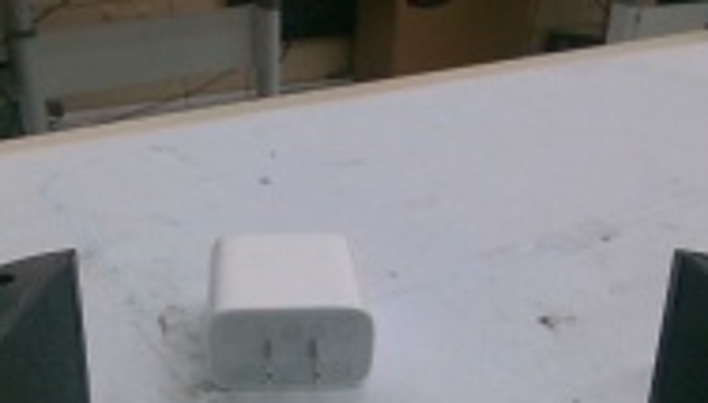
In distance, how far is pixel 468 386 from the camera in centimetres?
24.2

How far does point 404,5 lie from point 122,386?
252.7 centimetres

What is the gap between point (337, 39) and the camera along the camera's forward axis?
2867 millimetres

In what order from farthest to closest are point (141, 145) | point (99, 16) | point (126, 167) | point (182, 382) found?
point (99, 16) → point (141, 145) → point (126, 167) → point (182, 382)

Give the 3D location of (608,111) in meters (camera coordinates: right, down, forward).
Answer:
(0.146, -0.051, 0.494)

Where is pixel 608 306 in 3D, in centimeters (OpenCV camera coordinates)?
(8.8, 3.7, 28.9)

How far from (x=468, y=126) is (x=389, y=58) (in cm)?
232.3

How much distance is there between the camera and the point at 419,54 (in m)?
2.75

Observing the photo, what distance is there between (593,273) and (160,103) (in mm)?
2067

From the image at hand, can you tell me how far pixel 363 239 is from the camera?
12.92 inches

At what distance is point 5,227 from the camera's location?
0.33m

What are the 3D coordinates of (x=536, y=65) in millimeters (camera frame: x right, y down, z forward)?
(124, -91, 583)

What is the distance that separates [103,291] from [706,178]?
28.5 cm

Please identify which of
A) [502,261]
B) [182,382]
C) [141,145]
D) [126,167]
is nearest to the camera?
[182,382]

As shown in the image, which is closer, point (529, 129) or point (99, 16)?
point (529, 129)

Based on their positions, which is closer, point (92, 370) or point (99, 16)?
point (92, 370)

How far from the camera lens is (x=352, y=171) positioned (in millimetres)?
395

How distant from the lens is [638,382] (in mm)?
247

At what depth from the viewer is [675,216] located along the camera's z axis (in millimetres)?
360

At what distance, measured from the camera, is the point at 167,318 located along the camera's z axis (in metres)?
0.27

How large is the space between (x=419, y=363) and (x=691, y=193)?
19.4 centimetres

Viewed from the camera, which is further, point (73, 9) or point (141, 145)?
point (73, 9)

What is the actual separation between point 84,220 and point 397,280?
0.441 feet
